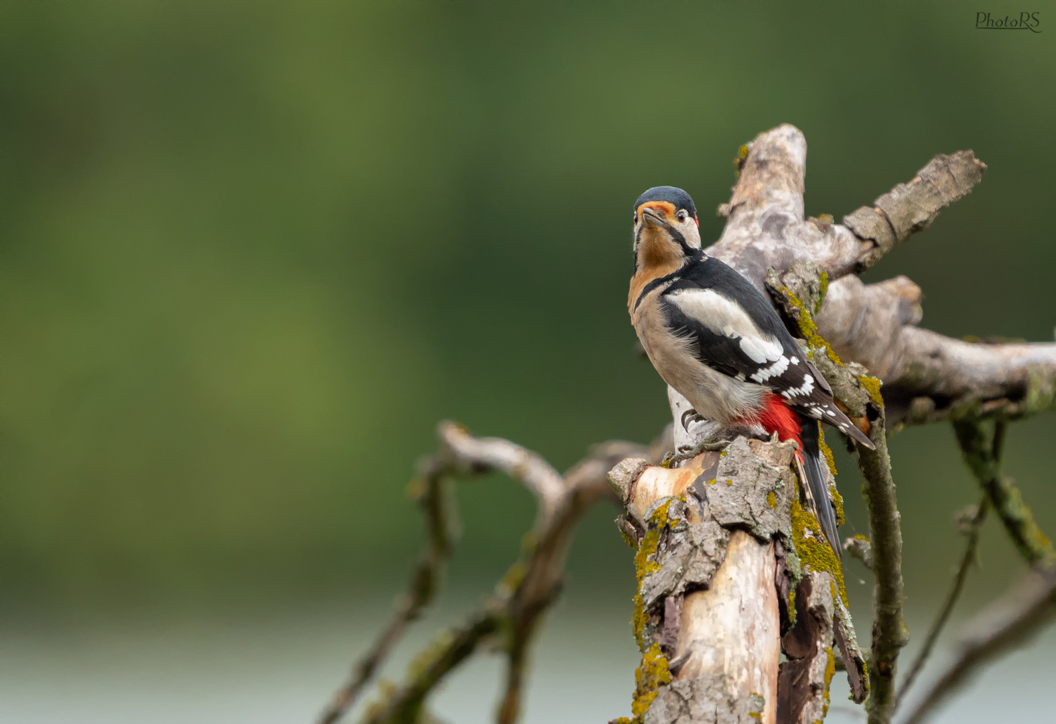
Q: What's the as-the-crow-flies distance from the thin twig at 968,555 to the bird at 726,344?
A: around 23 centimeters
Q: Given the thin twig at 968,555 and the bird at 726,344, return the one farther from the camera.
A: the thin twig
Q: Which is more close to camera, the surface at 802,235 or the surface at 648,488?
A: the surface at 648,488
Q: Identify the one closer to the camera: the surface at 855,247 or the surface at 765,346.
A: the surface at 765,346
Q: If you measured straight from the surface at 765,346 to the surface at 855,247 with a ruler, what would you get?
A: around 14 centimeters
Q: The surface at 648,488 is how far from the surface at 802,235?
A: around 25 centimeters
